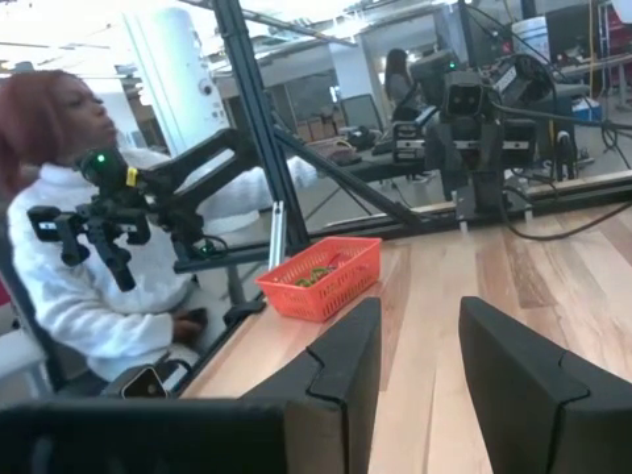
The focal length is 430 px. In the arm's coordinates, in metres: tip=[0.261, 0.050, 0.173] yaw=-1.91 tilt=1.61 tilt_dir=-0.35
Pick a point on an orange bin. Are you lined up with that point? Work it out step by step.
Orange bin: at (310, 303)
Spot straight below the gripper: below the image
Gap right in the image ≈ -0.129 m
Gap up in the image ≈ 0.370 m
Image right, in the arm's axes = (cos(yaw), sin(yaw)) = (cos(-1.91), sin(-1.91)) = (-0.333, -0.943)
Image up, in the arm's axes = (-sin(yaw), cos(yaw)) = (0.943, -0.333)
Move = gap right × image right + gap up × image up = -0.129 × (-0.333, -0.943) + 0.370 × (0.943, -0.333) = (0.392, -0.002) m
Target = tip + move = (0.261, 0.050) + (0.392, -0.002) = (0.653, 0.048) m
Length of the move = √(0.392² + (-0.002)²) = 0.392 m
Lined up (within 0.02 m)? 0.392 ≥ 0.02, so no
